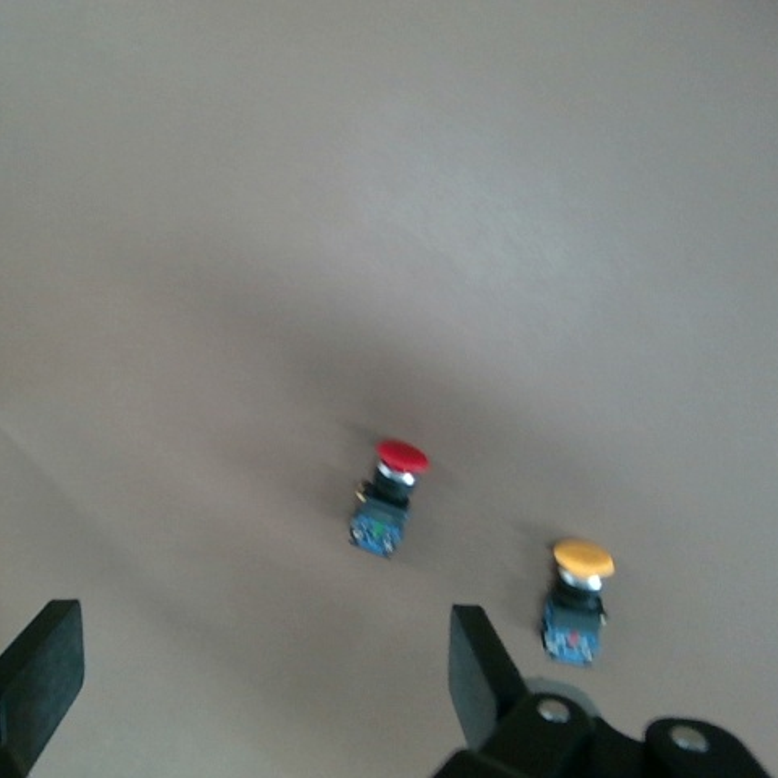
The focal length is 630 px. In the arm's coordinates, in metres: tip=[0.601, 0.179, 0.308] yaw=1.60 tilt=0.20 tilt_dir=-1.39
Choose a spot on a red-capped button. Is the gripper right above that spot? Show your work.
Red-capped button: at (397, 454)
Where the gripper would land: (377, 412)
Gap right in the picture ≈ 0.016 m
Gap up in the picture ≈ -0.026 m
Picture right, in the arm's axes = (cos(yaw), sin(yaw)) = (cos(1.60), sin(1.60)) = (-0.029, 1.000)
Picture up, in the arm's axes = (-sin(yaw), cos(yaw)) = (-1.000, -0.029)
Move = gap right × picture right + gap up × picture up = 0.016 × (-0.029, 1.000) + (-0.026) × (-1.000, -0.029) = (0.026, 0.017) m
Target = tip + move = (0.601, 0.179) + (0.026, 0.017) = (0.627, 0.196) m
Distance to move = √(0.026² + 0.017²) = 0.031 m
Lined up (within 0.02 m)? 0.031 ≥ 0.02, so no
